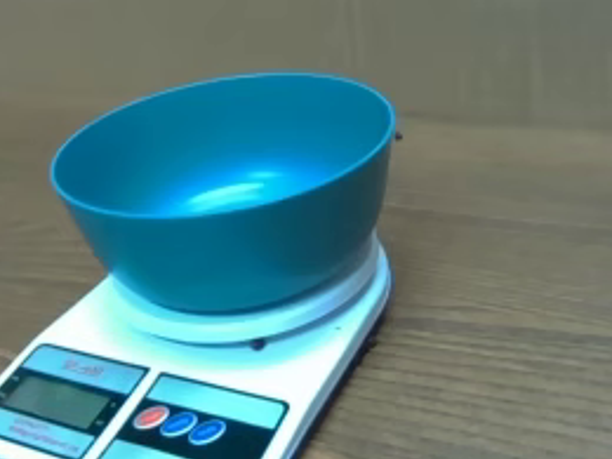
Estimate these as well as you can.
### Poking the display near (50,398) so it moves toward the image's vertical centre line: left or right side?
left

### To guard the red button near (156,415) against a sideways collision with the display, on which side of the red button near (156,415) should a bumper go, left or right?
left

